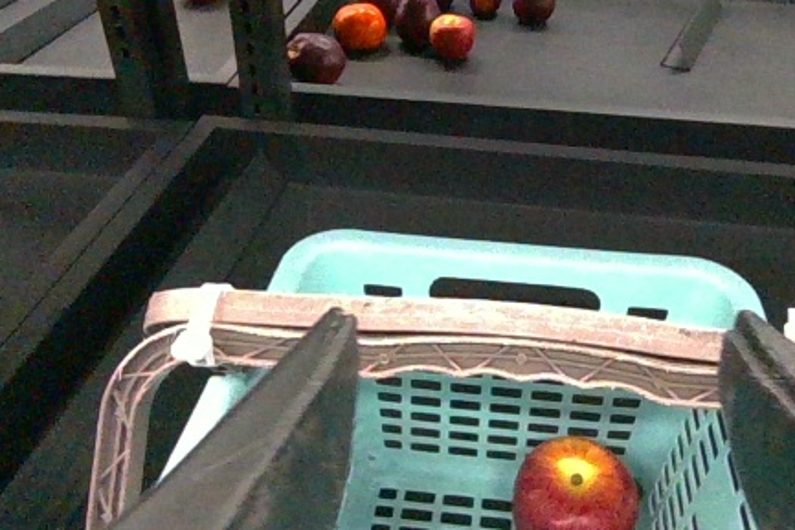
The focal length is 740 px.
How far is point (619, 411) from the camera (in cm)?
48.5
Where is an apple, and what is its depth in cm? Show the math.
Pixel: (575, 505)
Edge pixels: (515, 492), (636, 522)
Apparent size = sqrt((636 - 515)^2 + (522 - 492)^2) = 125 px
True size: about 7.6 cm
Depth = focal length * true size / apparent size = 740 * 7.6 / 125 = 45.0 cm
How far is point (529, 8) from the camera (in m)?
1.356
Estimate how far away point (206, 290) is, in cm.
25.7
